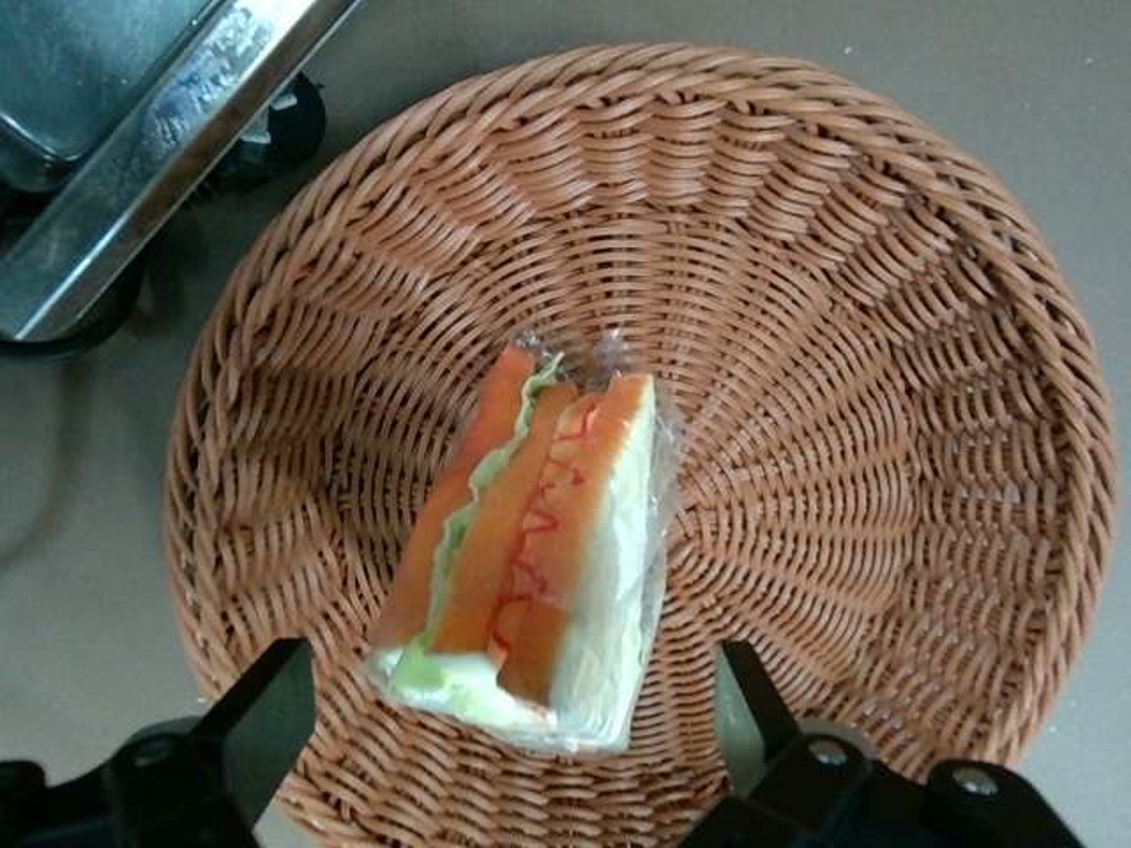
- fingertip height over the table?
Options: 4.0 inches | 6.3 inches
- 4.0 inches
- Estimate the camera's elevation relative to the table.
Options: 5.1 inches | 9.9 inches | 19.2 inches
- 9.9 inches
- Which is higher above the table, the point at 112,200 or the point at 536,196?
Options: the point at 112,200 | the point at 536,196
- the point at 112,200
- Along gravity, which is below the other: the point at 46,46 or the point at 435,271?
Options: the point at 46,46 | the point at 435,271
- the point at 435,271
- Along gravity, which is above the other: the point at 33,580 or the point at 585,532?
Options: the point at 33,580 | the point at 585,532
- the point at 585,532
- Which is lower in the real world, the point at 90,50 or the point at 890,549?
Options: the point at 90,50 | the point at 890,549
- the point at 890,549
